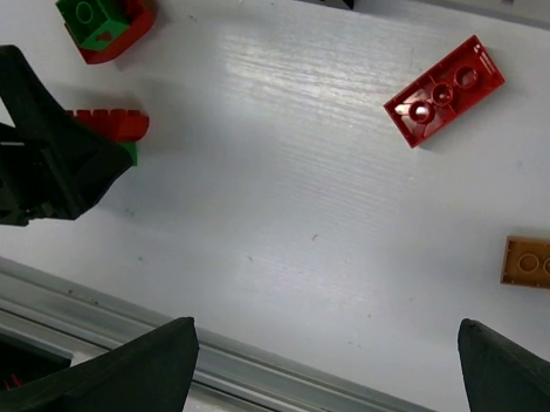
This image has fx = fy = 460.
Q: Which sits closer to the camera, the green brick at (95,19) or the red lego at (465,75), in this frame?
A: the red lego
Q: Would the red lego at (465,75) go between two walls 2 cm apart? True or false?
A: false
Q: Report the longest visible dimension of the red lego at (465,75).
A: approximately 6.3 cm
